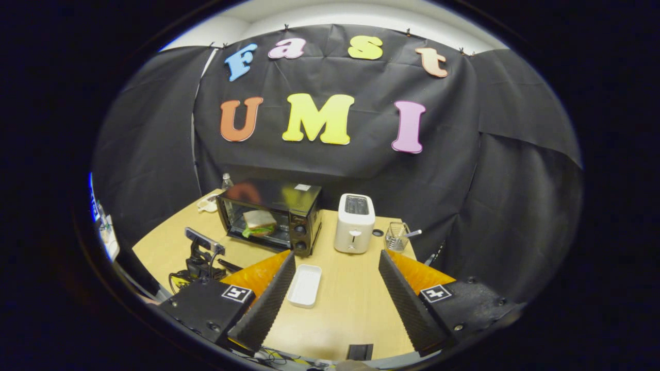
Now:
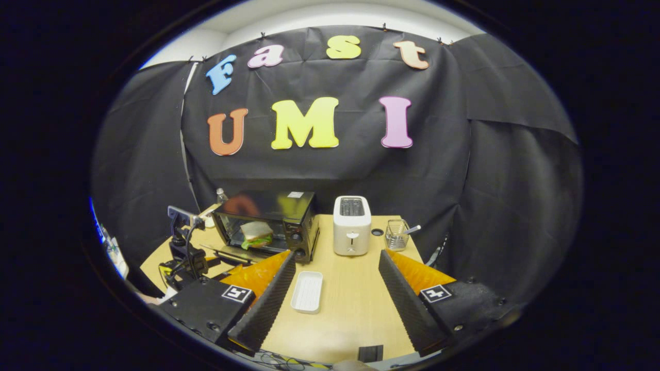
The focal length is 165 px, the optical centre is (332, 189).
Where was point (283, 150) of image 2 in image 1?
[294, 142]
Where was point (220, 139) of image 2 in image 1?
[231, 125]
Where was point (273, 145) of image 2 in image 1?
[284, 136]
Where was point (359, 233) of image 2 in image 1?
[361, 231]
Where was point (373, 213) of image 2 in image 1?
[376, 213]
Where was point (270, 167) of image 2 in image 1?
[279, 158]
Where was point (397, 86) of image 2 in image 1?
[414, 92]
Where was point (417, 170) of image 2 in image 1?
[423, 176]
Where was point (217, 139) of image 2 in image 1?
[228, 125]
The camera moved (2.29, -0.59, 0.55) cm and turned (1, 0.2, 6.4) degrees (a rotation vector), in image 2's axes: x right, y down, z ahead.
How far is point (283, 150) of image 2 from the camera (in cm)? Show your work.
Match in image 1: (294, 142)
Lens distortion: too large to triangulate
Depth: about 78.8 cm
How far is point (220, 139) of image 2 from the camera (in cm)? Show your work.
Match in image 1: (231, 125)
Lens distortion: too large to triangulate
Depth: about 77.3 cm
